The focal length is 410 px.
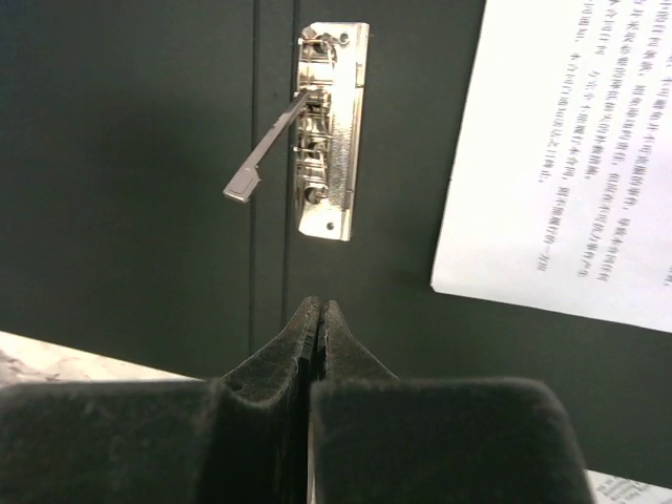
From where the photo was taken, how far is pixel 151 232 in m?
0.239

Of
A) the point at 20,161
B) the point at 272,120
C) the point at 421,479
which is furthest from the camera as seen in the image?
the point at 20,161

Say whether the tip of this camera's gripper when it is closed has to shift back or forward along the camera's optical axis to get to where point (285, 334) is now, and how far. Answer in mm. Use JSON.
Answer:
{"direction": "back", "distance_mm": 42}

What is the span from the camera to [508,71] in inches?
6.75

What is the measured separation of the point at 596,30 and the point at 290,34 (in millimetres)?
129

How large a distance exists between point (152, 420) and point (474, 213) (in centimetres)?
17.8

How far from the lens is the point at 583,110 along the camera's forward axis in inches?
6.65

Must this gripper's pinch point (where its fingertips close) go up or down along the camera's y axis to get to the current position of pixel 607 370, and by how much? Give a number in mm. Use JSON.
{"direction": "down", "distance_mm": 36}

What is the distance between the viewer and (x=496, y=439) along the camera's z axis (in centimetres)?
3.1

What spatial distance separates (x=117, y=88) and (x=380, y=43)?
14.4cm

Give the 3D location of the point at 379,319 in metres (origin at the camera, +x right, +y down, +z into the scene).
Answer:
(0.021, 0.034, 0.218)

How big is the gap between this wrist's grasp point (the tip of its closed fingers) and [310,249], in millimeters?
72

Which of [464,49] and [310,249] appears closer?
[464,49]

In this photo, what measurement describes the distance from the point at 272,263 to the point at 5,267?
19.8 centimetres

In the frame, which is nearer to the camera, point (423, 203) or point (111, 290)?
point (423, 203)

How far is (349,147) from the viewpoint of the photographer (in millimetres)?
195

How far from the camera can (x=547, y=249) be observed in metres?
0.187

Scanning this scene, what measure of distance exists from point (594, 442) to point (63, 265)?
0.326 metres

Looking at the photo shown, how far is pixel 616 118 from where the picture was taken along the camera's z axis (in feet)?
0.547

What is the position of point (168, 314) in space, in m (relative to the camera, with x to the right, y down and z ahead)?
(-0.105, 0.037, 0.252)

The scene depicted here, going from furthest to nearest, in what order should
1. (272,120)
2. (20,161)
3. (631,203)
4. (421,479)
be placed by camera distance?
(20,161)
(272,120)
(631,203)
(421,479)

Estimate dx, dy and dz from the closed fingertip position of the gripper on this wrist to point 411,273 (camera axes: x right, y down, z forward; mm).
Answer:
(42, -10, 58)

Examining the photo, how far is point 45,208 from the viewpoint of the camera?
25.4 centimetres

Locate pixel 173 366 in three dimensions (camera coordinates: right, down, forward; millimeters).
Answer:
(-106, 72, 263)

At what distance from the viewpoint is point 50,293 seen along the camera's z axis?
272mm

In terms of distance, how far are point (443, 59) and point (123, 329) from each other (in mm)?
244

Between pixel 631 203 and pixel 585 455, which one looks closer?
pixel 631 203
